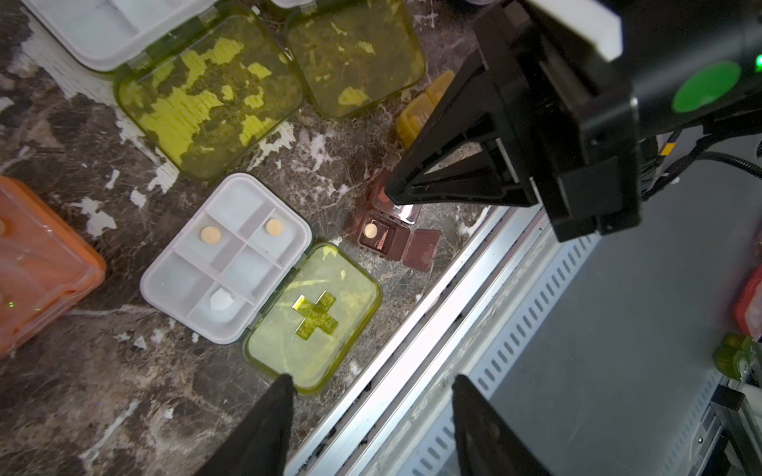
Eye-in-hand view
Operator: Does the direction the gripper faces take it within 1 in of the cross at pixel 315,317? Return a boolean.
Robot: false
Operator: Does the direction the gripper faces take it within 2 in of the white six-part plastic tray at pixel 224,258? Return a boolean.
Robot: false
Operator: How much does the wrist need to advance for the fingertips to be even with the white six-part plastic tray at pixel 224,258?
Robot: approximately 8.2 cm
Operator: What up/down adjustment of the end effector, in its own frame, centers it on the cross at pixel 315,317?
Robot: down: 5.8 cm
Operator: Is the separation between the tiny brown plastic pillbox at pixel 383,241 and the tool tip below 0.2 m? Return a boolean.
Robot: true
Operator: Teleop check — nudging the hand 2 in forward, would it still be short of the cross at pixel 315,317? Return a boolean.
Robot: true
